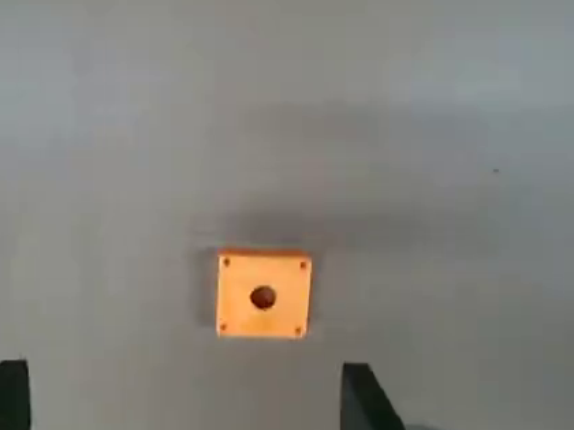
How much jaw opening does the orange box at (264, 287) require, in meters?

about 0.078 m

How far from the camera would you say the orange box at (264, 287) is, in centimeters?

about 45.7 cm

